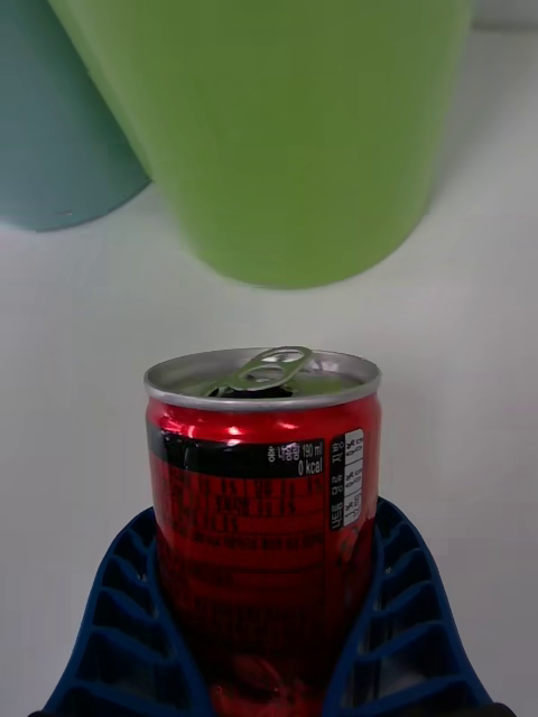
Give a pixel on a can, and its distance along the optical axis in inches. 265,492, 3.4 inches
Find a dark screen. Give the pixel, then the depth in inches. I don't see any dark screen in this image.
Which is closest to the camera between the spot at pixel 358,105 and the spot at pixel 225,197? The spot at pixel 358,105 is closer.
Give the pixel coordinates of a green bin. 279,123
